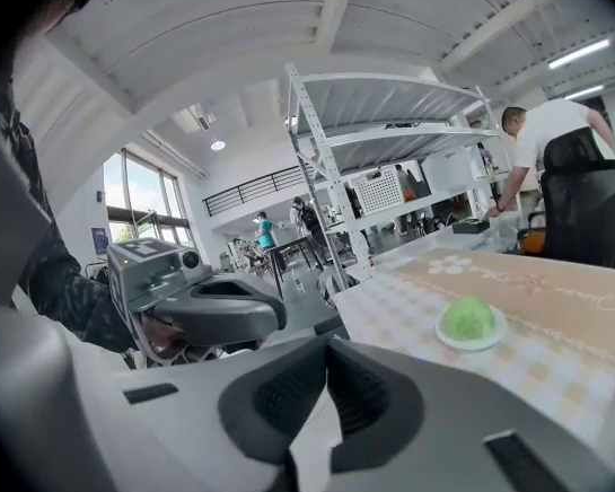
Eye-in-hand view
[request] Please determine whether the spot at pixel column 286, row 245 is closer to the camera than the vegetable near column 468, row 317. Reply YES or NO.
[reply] NO
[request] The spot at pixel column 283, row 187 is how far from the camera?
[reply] 668.1 centimetres
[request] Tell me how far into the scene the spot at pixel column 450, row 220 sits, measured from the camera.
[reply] 166.0 centimetres
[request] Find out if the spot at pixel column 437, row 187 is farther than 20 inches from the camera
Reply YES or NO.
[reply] YES
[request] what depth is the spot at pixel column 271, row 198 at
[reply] 670.7 centimetres
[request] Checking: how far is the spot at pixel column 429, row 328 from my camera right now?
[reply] 30.8 centimetres
